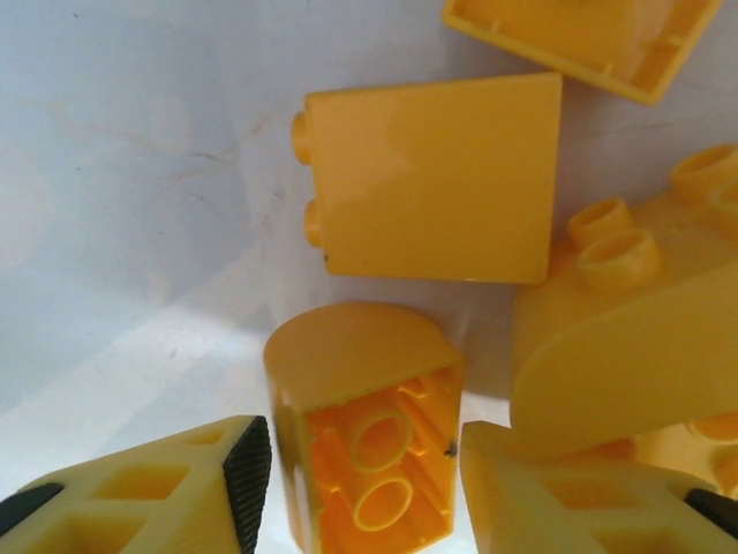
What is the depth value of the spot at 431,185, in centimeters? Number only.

7.1

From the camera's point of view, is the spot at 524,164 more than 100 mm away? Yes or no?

No

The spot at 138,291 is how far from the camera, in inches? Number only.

4.7

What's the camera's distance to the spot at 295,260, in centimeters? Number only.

10.1

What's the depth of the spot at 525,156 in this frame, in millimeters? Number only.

65

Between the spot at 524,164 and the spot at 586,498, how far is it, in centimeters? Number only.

4.9

